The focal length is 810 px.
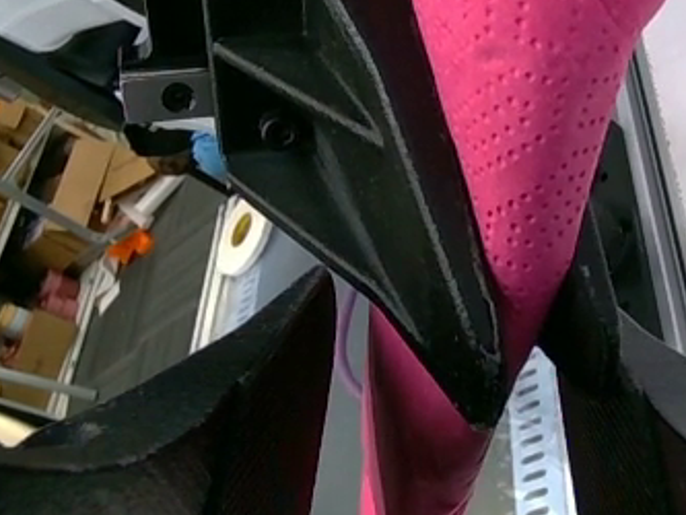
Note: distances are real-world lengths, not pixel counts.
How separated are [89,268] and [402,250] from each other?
413.7 cm

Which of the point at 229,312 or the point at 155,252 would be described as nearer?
the point at 229,312

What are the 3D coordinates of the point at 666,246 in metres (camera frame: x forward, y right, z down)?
(0.467, 0.195, -0.006)

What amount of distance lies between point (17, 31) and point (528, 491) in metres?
0.38

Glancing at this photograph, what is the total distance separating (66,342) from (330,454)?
341.1 centimetres

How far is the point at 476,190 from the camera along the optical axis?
0.09 meters

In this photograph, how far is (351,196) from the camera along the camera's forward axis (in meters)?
0.13

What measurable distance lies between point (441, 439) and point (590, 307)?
3.0cm

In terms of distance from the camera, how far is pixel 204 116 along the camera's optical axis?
6.24 inches

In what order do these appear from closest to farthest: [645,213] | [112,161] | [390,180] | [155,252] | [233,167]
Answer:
[390,180] < [233,167] < [645,213] < [155,252] < [112,161]

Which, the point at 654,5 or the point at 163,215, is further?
the point at 163,215

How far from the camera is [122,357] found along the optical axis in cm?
339.6

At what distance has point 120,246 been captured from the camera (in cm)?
387.6

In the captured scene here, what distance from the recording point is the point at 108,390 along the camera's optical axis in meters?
3.36

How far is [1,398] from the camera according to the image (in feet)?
11.80

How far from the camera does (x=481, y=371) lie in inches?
3.60

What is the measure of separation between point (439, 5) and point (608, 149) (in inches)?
19.15

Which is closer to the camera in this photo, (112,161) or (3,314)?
(3,314)

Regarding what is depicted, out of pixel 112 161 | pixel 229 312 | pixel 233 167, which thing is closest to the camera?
pixel 233 167

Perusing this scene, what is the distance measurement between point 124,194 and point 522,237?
4.04 meters

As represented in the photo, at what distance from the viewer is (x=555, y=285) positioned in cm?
9.4

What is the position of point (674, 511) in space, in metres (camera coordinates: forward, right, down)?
(0.068, 0.029, 0.022)

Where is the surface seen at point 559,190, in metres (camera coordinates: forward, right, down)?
(0.084, 0.023, -0.007)
